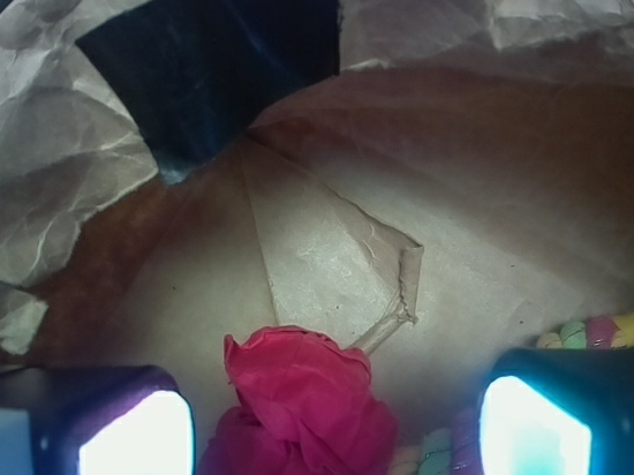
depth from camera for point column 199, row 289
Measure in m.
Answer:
0.143
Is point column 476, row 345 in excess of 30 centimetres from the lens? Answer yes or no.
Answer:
No.
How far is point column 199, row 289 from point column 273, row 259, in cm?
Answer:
3.0
